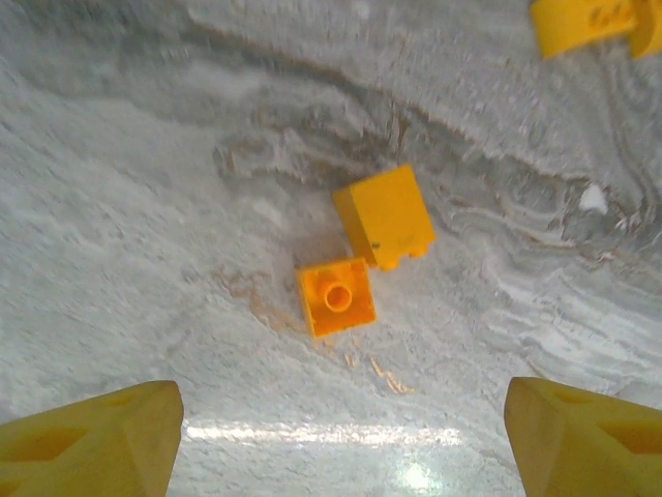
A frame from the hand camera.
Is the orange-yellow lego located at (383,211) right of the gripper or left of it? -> Right
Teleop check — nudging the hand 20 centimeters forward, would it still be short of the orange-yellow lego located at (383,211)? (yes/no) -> No
